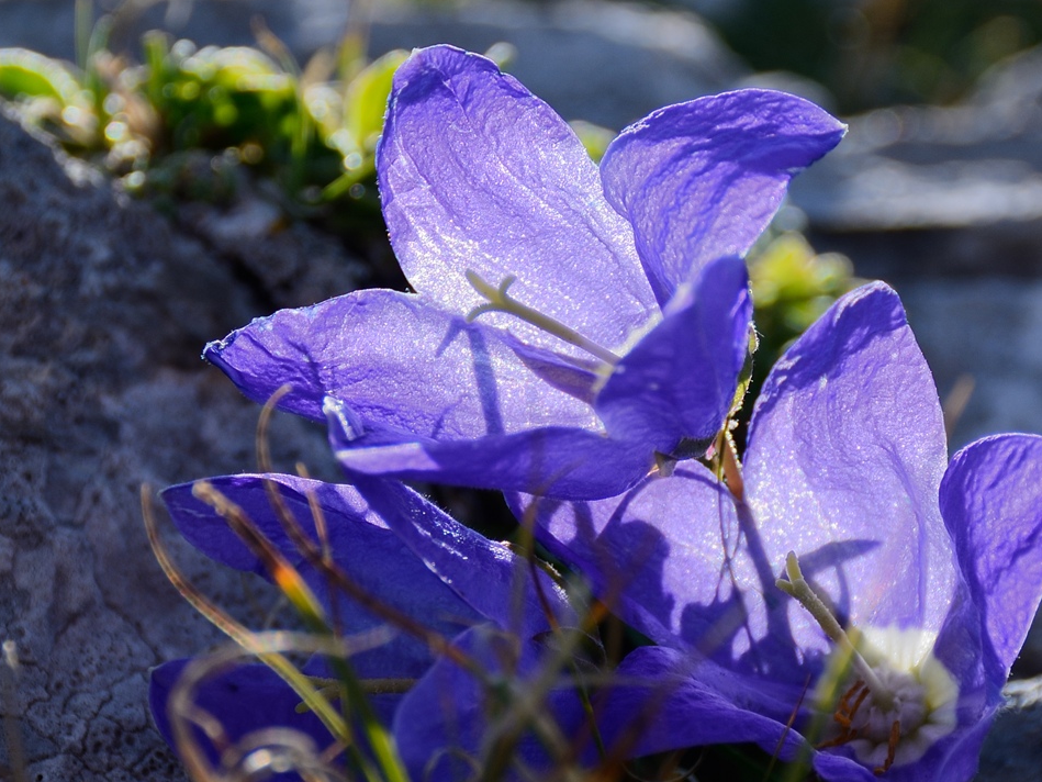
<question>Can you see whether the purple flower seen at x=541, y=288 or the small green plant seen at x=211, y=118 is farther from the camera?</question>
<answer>The small green plant</answer>
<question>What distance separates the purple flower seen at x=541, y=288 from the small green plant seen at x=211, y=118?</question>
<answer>About 3.5 in</answer>
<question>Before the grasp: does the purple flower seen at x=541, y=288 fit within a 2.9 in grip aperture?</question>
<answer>Yep</answer>
